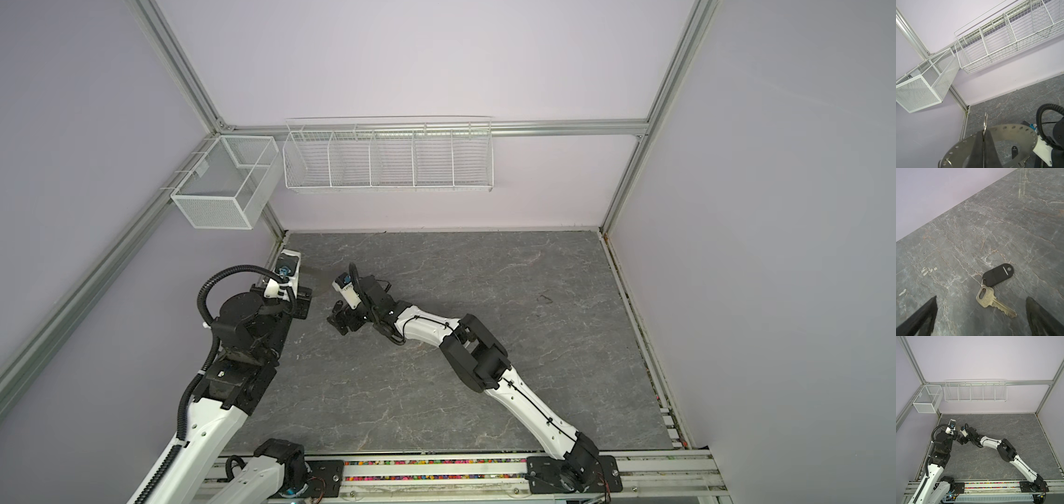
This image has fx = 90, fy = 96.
<question>Question for the scene: gripper goes 20 millimetres ahead in its facing direction — is the black tag at <998, 274> still beyond it?</question>
<answer>Yep</answer>
<question>I need the distance from the fingertips to the key at <988, 301>. Roughly is fine. Don't use digits.</question>
<answer>Thirty-seven millimetres</answer>
<question>Tell me the sideways offset of the black tag at <998, 274> relative to the end effector. Roughly is fine. Don't use digits.</question>
<answer>Twenty-seven millimetres right</answer>
